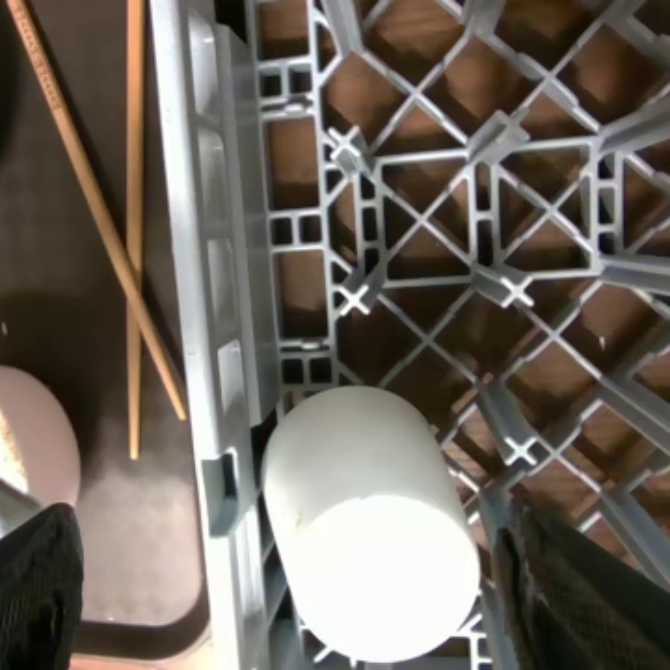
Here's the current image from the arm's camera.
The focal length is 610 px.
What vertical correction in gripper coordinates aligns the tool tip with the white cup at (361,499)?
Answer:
down by 1.9 inches
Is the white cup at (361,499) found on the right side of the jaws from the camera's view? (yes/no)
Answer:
yes
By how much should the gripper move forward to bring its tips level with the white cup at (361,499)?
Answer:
approximately 2.8 inches
